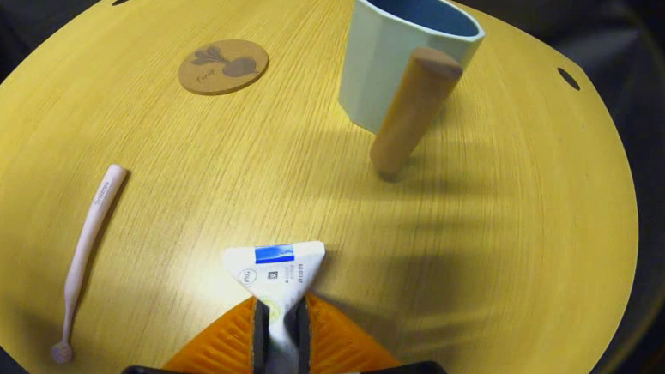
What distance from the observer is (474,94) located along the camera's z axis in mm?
233

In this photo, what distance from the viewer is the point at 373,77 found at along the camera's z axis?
0.146 metres

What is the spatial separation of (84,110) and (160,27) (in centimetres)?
15.7

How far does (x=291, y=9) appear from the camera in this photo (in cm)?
26.1

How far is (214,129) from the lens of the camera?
17.8cm

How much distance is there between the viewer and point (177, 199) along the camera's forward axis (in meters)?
0.153

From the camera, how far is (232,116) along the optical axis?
185 millimetres

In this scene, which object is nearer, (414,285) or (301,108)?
(414,285)

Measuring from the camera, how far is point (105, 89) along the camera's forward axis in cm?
18.4

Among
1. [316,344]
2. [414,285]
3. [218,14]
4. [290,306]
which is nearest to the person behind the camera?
[316,344]

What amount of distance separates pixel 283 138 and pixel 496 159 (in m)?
0.174

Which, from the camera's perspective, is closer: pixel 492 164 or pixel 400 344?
pixel 400 344

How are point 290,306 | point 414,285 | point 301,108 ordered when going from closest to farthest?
point 290,306 → point 414,285 → point 301,108

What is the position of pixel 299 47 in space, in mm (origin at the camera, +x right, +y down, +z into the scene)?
(-25, -149, 228)

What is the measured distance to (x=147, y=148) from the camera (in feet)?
0.541

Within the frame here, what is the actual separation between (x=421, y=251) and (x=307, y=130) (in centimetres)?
11.8

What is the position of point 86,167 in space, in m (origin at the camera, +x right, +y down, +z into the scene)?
(-0.189, -0.018, 0.150)

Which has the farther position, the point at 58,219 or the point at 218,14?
the point at 218,14

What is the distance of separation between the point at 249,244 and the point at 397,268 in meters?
0.089

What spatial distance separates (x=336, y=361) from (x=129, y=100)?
25.9 cm

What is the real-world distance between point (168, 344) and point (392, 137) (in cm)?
18.2

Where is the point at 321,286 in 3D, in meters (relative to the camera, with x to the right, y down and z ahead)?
(-0.004, 0.063, 0.145)

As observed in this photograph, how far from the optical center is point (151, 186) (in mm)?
154
